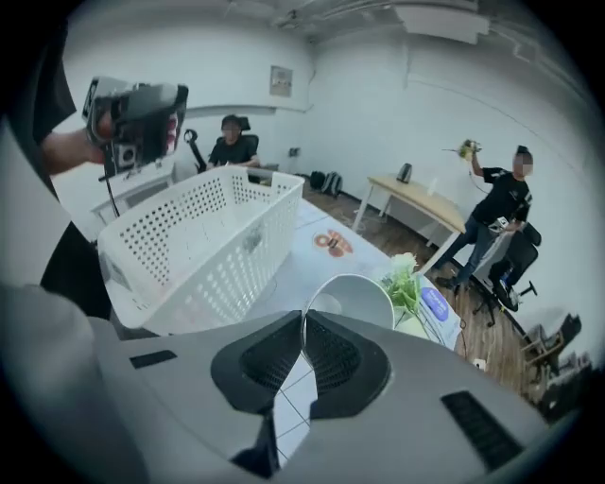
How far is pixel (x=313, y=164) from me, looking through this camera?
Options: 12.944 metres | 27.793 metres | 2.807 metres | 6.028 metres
2.807 metres

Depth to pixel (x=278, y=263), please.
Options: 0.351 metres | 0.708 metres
0.351 metres

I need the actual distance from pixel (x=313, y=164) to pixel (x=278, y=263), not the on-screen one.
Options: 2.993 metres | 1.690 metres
2.993 metres

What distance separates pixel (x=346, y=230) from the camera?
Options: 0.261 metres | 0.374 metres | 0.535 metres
0.535 metres

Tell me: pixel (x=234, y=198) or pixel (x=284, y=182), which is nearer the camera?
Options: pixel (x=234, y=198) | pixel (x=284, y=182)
pixel (x=284, y=182)

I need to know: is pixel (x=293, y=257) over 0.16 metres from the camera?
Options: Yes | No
Yes

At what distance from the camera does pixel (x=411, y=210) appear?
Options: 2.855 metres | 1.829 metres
1.829 metres

